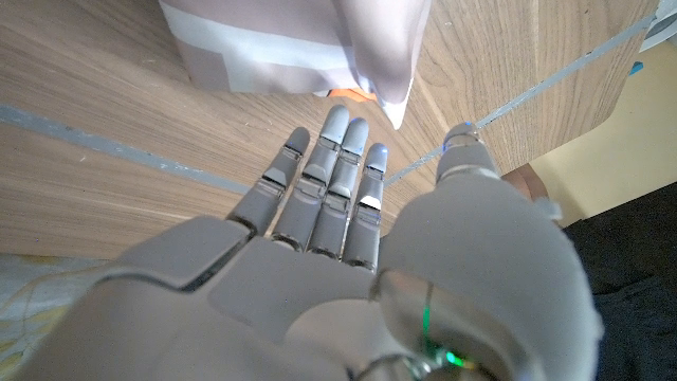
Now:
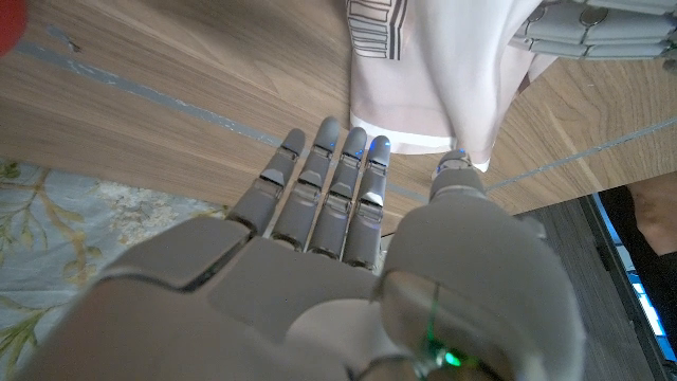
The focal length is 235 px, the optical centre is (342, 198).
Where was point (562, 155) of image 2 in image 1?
[439, 139]
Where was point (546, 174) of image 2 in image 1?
[429, 166]
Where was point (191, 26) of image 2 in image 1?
out of view
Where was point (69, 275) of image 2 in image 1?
out of view
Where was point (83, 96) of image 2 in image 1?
out of view
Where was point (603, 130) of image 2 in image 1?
[471, 104]
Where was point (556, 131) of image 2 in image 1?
[427, 102]
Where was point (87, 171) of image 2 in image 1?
out of view
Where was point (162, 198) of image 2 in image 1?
out of view
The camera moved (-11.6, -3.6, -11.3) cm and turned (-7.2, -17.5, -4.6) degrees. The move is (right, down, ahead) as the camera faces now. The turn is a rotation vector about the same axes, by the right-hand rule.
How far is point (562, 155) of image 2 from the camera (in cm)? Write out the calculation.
In image 1: (439, 139)
Lens distortion: small
Corrected for the turn = (439, 139) rotated by (7.2, 17.5, 4.6) degrees = (554, 103)
Disparity in y = 103 - 155 = -52 px
Pixels from centre = 103 - 198 = -95 px
Depth = (focal length × move down - pixels from centre × move ahead) / disparity = (235 × (-3.6) - (-95) × (-11.3)) / (-52) = (-846 - 1073.5) / (-52) = -1919.5 / (-52) = 36.9 cm
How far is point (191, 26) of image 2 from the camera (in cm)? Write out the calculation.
In image 1: out of view, so can't triangulate
Estimated depth ≈ 19.5 cm
